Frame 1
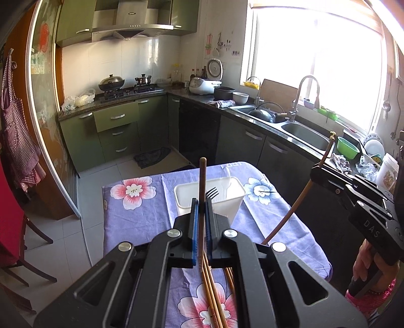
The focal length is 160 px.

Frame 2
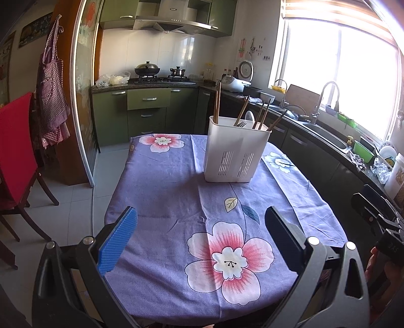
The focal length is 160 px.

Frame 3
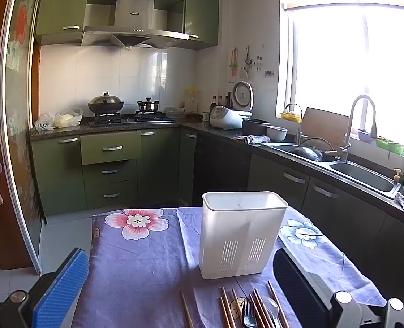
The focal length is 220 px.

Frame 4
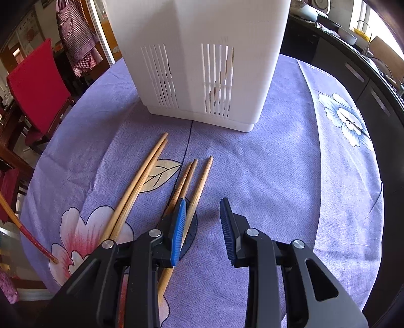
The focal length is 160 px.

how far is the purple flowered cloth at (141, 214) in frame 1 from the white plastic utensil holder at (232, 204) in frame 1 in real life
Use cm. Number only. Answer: 27.6
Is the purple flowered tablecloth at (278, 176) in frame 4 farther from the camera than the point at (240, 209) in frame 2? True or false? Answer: false
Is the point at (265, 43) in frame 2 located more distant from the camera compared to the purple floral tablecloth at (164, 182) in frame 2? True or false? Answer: true
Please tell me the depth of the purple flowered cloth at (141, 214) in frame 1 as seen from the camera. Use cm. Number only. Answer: 42.6
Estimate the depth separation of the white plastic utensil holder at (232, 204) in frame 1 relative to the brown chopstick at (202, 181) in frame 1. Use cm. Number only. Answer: 17.7
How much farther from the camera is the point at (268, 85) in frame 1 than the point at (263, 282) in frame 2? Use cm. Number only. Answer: 103.7
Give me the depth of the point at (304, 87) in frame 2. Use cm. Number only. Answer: 118.2
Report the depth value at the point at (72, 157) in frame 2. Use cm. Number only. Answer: 98.5
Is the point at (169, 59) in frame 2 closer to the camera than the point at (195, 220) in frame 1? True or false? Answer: false
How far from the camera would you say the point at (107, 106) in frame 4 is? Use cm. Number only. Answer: 20.6
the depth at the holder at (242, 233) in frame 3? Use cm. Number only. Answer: 35.0
